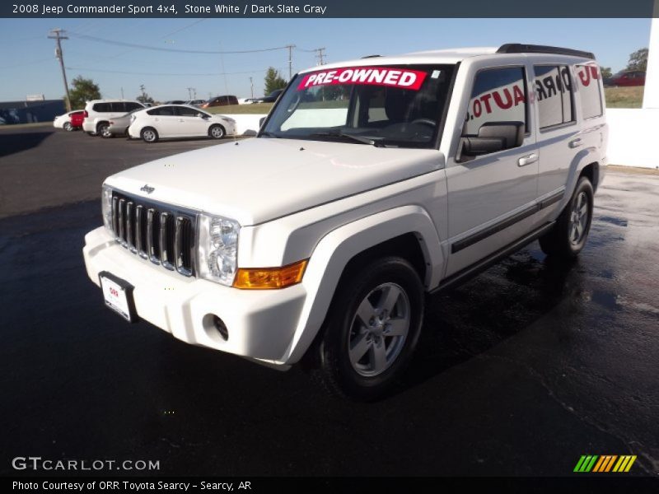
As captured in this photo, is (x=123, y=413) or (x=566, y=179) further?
(x=566, y=179)

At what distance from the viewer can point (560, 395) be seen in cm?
275

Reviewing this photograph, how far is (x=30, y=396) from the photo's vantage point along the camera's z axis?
2807mm

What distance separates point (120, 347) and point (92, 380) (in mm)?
408

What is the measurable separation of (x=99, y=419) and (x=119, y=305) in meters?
0.64

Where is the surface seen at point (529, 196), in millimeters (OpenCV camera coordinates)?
(1602, -406, 3764)

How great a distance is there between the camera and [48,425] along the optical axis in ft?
8.41

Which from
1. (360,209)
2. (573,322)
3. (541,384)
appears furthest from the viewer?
(573,322)

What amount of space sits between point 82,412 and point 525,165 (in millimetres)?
3434

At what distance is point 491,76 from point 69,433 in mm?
3433

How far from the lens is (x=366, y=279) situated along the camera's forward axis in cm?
246

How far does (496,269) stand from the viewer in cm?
480

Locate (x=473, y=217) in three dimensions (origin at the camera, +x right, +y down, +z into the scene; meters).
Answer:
(0.97, -0.20, 3.15)

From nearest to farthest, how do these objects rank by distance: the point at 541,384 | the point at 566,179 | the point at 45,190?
1. the point at 541,384
2. the point at 566,179
3. the point at 45,190

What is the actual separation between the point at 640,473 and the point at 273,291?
1903mm

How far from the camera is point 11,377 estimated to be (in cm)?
301

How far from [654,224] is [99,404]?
268 inches

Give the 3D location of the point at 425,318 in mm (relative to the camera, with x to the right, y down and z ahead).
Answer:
(770, 572, 3766)

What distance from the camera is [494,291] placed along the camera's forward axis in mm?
4246

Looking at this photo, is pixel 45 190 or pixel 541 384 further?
pixel 45 190

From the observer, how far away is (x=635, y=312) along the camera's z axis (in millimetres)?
3773

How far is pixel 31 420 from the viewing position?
8.54 ft

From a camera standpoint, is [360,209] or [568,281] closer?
[360,209]
